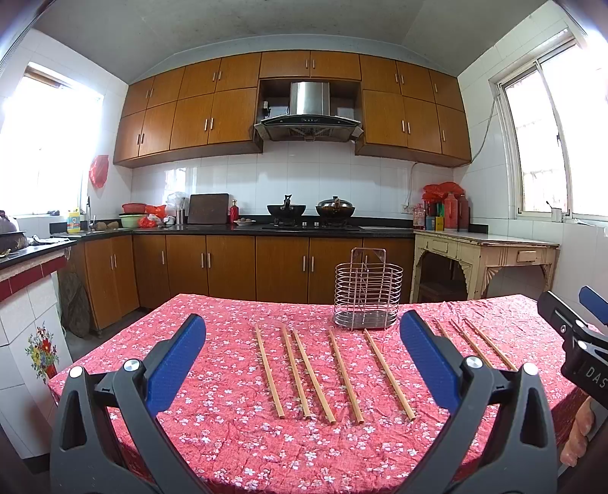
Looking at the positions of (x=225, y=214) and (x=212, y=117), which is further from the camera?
(x=225, y=214)

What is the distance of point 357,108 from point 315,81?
45.7 centimetres

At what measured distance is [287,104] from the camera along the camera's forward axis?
2004 mm

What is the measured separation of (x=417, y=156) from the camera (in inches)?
74.20

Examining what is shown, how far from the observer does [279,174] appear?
2.090 metres

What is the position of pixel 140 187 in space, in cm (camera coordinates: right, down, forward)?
(-183.9, -66.7, 211.8)

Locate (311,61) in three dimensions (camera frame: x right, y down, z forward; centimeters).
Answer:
(6.9, -164.5, 159.9)

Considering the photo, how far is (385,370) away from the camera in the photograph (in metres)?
0.316

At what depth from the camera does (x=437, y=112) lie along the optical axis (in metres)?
1.637

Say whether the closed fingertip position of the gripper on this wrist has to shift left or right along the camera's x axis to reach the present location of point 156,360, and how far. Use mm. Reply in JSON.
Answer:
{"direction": "left", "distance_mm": 58}

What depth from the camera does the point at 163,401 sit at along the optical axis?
0.063 metres

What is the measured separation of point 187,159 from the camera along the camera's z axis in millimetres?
2072

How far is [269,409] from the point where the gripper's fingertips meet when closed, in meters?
0.202

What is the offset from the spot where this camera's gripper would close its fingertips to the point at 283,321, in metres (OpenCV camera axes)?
(-0.044, 0.131, 0.373)

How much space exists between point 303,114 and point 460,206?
5.120 ft

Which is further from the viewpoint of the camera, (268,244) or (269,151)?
(269,151)

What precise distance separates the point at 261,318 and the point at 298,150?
1.884 meters

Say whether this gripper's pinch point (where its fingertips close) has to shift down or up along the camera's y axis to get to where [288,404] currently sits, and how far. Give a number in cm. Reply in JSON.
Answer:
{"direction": "down", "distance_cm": 16.5}

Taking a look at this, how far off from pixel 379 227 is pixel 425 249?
0.765 meters

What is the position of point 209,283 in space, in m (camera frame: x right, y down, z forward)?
(-0.704, 0.273, 1.647)

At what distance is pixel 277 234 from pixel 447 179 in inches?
73.75

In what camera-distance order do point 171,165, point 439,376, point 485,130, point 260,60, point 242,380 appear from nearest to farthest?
point 439,376 → point 242,380 → point 485,130 → point 260,60 → point 171,165

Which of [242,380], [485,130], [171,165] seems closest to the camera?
[242,380]

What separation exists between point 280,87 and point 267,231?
1.372 meters

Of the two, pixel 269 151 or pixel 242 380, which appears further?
pixel 269 151

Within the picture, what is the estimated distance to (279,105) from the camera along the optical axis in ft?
6.580

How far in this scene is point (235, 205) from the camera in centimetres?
206.5
